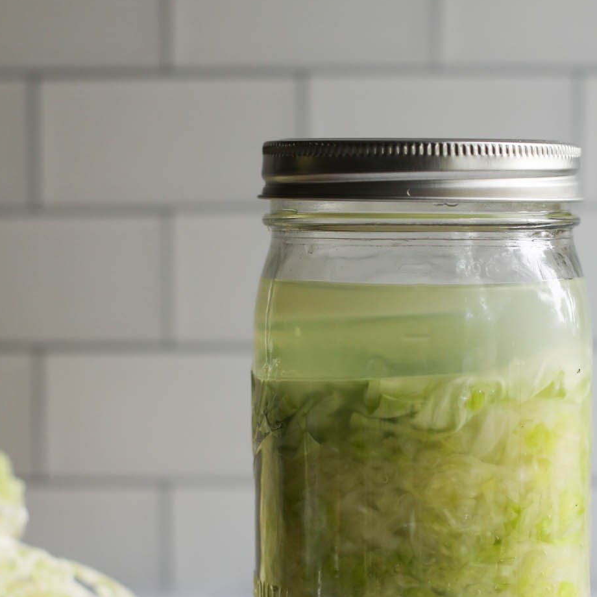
Quick one: depth of the silver metal jar lid, in m?
roughly 0.611 meters
Is the camera more than 0.98 meters away from the glass mason jar?
no
Depth reading at the surface at (527, 568), in m?
roughly 0.639 meters
Tell me the distance from the viewpoint to the surface at (477, 331). Report lengths in m.
roughly 0.625 meters
distance the glass mason jar at (420, 456) and the surface at (320, 474)
Report lengths in m.
roughly 0.030 meters
